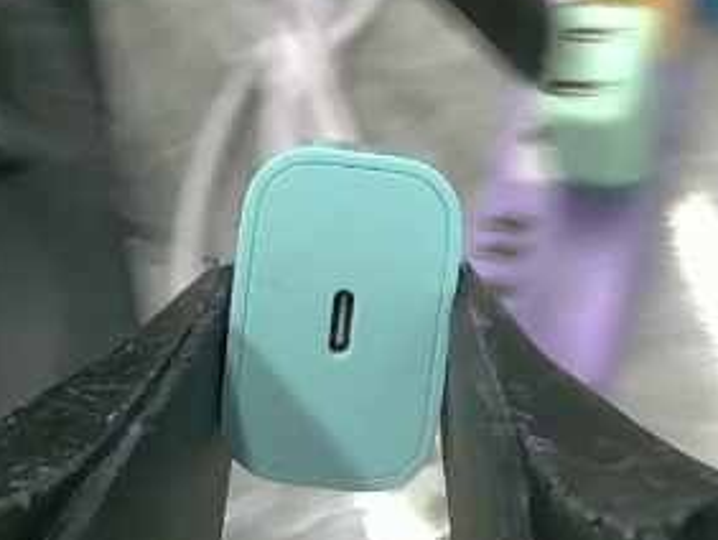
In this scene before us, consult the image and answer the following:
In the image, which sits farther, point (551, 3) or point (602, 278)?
point (602, 278)

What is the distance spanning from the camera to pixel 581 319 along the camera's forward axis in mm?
290

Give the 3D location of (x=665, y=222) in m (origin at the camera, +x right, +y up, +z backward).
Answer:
(0.100, 0.016, -0.325)

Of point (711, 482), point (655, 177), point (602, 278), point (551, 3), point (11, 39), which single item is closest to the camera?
point (711, 482)

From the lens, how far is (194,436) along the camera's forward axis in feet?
0.382

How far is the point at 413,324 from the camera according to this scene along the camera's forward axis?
12.6cm

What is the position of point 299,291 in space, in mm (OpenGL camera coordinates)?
(-7, -2, -126)

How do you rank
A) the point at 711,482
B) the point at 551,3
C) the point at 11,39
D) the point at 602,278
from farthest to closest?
the point at 602,278
the point at 551,3
the point at 11,39
the point at 711,482

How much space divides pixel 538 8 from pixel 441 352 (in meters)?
0.060

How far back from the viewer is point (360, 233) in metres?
0.125

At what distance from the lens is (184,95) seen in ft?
1.362

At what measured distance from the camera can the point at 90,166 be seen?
130 mm

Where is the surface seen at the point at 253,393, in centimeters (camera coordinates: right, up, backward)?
(-1.3, -1.5, -12.7)

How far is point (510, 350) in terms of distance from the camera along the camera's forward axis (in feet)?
0.357

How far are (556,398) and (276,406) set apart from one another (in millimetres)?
43

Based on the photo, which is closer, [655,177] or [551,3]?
[551,3]

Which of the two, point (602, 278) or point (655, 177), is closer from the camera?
point (602, 278)

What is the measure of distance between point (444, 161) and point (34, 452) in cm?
28.9

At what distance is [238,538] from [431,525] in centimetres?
6.4

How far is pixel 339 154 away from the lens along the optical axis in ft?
0.410

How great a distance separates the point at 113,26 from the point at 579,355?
27.0 centimetres

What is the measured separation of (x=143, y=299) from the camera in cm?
38.0
